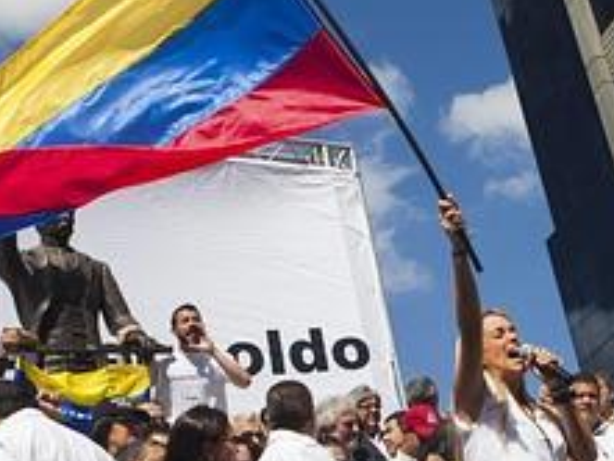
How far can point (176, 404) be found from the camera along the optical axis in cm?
852

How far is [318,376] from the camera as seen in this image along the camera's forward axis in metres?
10.7

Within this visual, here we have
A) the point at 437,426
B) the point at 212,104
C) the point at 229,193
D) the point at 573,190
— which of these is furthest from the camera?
the point at 573,190

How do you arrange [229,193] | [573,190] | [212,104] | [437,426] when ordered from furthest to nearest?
[573,190], [229,193], [437,426], [212,104]

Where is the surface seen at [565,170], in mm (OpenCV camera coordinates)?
(7865, -1820, 36241)

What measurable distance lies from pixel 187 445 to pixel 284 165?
284 inches

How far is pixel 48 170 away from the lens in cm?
604

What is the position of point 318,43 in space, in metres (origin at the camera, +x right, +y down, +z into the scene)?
(0.06, -0.86, 5.65)

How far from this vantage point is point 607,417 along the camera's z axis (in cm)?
710

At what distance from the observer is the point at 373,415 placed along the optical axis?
353 inches

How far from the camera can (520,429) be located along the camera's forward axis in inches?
156

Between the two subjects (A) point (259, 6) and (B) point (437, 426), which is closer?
(A) point (259, 6)

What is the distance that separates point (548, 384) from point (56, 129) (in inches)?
112

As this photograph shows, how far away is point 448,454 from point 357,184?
6.55 meters

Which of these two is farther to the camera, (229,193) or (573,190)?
(573,190)

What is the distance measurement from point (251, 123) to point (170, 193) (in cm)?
559

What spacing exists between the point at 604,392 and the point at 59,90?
351cm

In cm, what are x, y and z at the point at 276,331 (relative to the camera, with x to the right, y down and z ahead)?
(-26, 90, 1072)

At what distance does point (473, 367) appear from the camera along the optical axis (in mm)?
3845

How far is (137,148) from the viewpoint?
230 inches

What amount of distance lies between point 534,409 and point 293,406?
3.48 feet

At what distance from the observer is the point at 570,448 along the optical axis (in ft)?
14.2

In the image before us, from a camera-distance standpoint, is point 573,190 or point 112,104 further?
point 573,190
